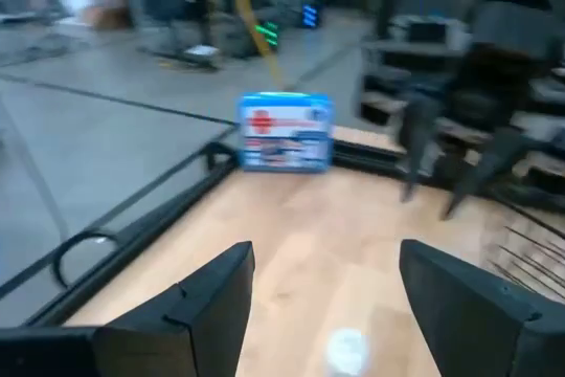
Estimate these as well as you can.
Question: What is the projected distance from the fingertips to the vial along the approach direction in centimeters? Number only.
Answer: 12.3

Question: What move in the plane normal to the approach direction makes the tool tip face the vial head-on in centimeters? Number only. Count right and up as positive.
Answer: [3.1, -16.6]

